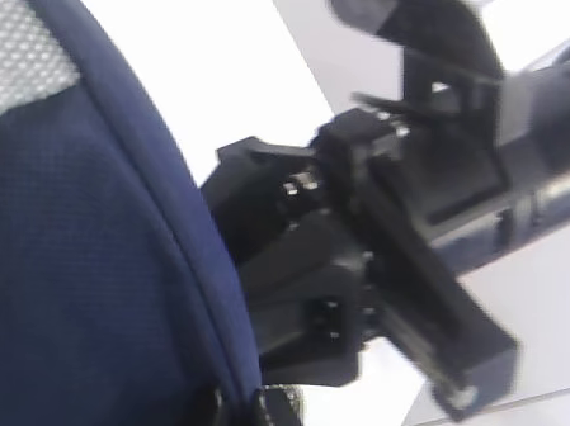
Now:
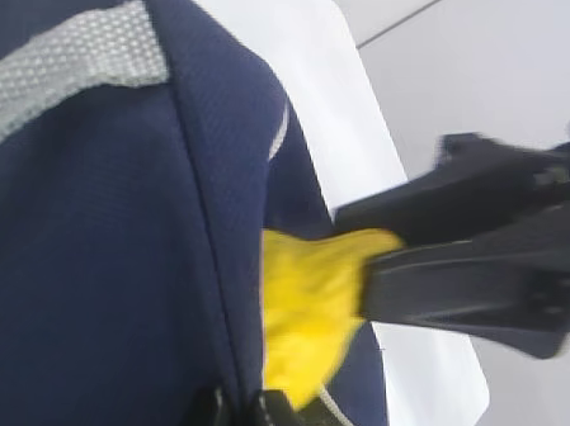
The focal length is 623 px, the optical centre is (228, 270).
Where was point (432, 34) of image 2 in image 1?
out of view
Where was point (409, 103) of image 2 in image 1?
[323, 27]
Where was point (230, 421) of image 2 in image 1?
on the gripper
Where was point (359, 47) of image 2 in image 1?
out of view
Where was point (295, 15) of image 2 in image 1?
out of view
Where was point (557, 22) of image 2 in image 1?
out of view
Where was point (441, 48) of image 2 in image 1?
out of view
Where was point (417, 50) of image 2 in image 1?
out of view
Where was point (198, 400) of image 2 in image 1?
on the gripper
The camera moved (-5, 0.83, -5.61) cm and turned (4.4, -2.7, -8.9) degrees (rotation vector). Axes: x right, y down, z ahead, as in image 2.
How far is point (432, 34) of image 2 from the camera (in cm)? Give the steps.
In image 1: out of view, so can't triangulate
Depth ~ 84.9 cm
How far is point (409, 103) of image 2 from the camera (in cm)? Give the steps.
In image 1: (323, 27)
Lens distortion: small
Without the rotation = (323, 27) rotated by (-4.4, 2.7, 8.9) degrees = (383, 98)
Shift in x = 383 - 409 = -26 px
Pixels from centre = 383 - 228 = 155 px
Depth = (focal length * move right - pixels from centre * move ahead) / shift = (623 * (-5) - 155 * (-5.61)) / (-26) = (-3115 - (-869.55)) / (-26) = -2245.45 / (-26) = 86.4 cm
